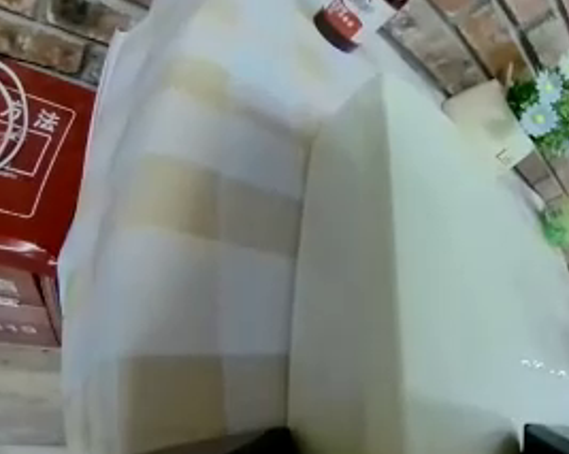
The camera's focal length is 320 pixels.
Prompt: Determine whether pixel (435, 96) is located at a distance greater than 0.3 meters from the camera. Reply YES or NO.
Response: YES.

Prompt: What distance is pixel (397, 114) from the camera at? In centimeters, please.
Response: That's 11.0 centimeters.

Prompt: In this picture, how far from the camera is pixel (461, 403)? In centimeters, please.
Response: Roughly 6.6 centimeters from the viewpoint.

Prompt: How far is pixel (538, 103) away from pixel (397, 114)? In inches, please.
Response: Around 9.6 inches.

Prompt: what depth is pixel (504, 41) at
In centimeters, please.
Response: Around 30.2 centimeters.

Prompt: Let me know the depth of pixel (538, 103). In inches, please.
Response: 9.3 inches or so.

